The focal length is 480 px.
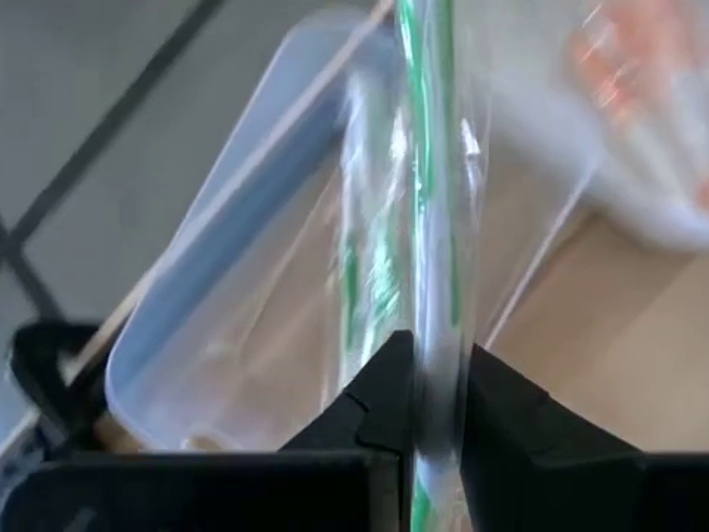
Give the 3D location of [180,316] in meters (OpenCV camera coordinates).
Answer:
(-0.106, 0.032, 0.301)

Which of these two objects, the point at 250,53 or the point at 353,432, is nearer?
the point at 353,432

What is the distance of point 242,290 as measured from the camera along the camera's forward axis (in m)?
0.291

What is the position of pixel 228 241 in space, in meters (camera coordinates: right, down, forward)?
(-0.074, -0.014, 0.289)

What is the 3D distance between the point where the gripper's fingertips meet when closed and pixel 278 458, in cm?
7.7

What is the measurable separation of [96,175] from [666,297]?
1.584 metres

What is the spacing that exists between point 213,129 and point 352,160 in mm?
1207

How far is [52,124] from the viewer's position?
157.0 centimetres

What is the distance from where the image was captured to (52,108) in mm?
1581

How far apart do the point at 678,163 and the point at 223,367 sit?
0.262m

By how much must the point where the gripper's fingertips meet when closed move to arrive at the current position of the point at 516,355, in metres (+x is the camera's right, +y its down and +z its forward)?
(0.064, 0.025, 0.126)

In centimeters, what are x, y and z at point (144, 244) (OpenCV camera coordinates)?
(-58.8, -5.9, 138.1)

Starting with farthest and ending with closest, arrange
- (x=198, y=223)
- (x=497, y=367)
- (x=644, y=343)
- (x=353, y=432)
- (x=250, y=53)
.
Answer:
(x=250, y=53), (x=198, y=223), (x=644, y=343), (x=497, y=367), (x=353, y=432)

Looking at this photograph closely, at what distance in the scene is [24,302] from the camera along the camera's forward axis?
59.03 inches

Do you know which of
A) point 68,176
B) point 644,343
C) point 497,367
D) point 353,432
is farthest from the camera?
point 68,176

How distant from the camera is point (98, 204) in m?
1.458

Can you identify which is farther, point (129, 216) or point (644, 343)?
point (129, 216)

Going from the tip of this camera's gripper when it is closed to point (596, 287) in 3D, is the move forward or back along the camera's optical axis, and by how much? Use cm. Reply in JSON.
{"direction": "forward", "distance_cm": 11.8}

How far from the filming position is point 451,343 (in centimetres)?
8.1

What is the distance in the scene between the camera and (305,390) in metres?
0.269

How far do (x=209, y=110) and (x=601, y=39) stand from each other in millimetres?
1304

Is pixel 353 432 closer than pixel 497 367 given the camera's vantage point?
Yes

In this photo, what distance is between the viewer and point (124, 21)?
5.048ft

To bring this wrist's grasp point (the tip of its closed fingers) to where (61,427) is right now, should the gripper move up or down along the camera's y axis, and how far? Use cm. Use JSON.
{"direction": "down", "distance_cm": 7.4}

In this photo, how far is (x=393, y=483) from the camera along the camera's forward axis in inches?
1.95

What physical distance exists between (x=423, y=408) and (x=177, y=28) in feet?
5.400

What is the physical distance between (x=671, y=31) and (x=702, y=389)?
0.170 meters
